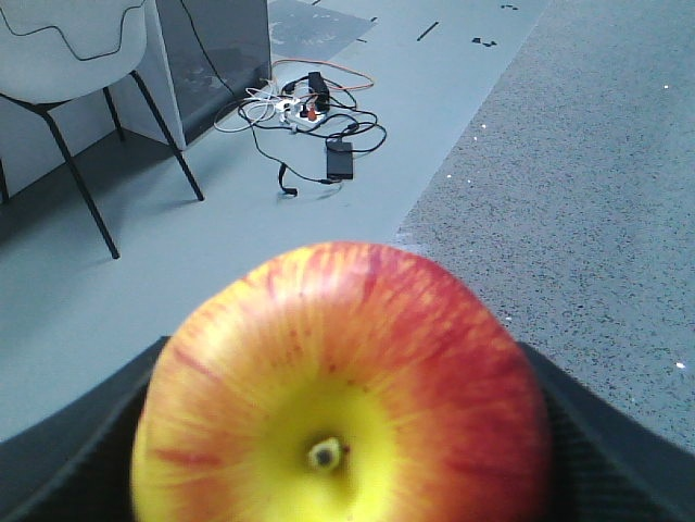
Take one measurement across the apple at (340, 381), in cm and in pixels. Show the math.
Real span ≈ 6.2 cm
Edge pixels: (151, 381), (535, 381)
Span in pixels = 535 - 151 = 384 px
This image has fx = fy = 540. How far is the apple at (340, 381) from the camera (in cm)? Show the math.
Distance = focal length · real span / span in pixels = 540 · 6.2 / 384 = 8.7 cm
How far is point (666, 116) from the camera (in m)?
0.71
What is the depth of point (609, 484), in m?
0.07
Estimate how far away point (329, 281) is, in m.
0.09
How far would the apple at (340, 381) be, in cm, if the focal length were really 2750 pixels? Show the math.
Distance = focal length · real span / span in pixels = 2750 · 6.2 / 384 = 44.4 cm
